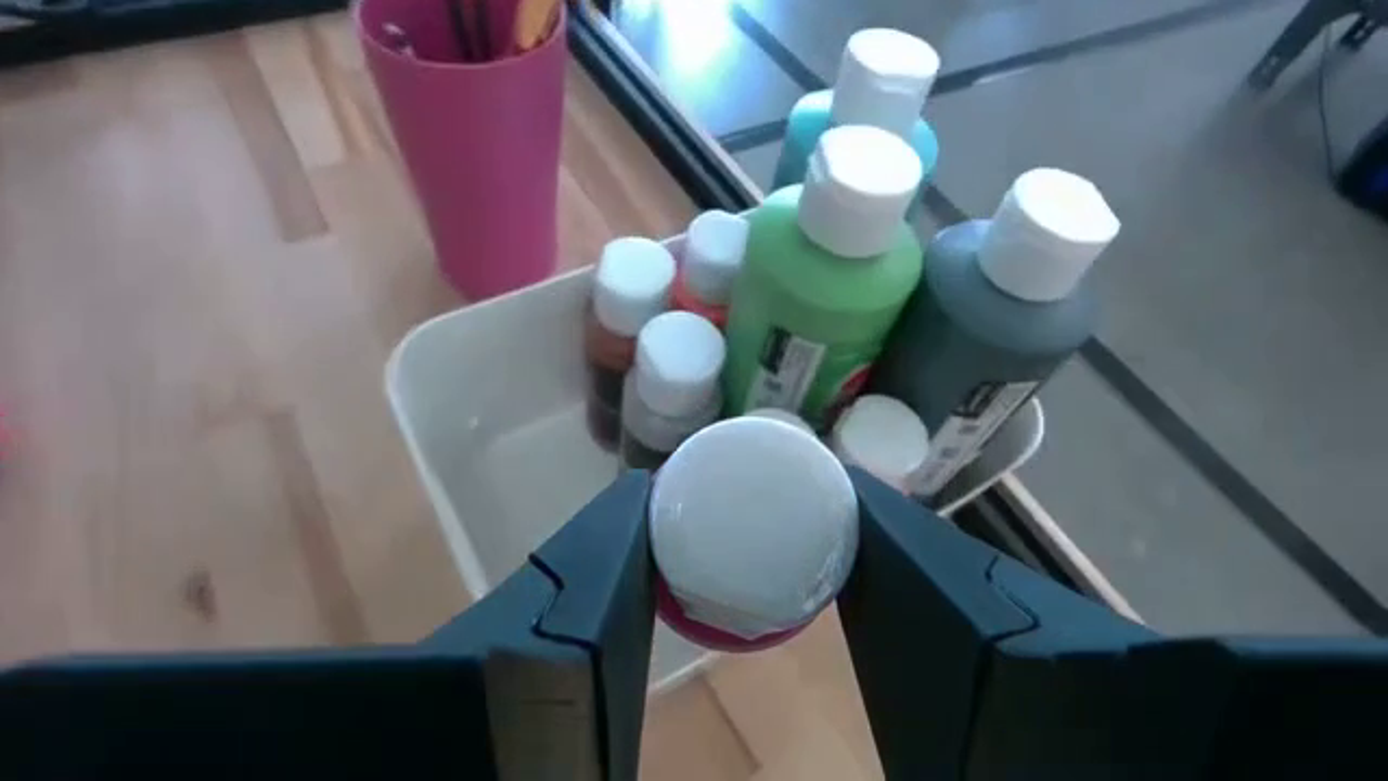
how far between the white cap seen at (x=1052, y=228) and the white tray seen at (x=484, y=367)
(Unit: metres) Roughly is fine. 0.19 metres
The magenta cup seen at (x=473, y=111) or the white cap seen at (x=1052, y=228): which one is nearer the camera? the white cap
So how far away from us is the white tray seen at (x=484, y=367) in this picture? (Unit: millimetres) 265 millimetres
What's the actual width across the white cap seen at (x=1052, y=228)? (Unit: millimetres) 27 millimetres
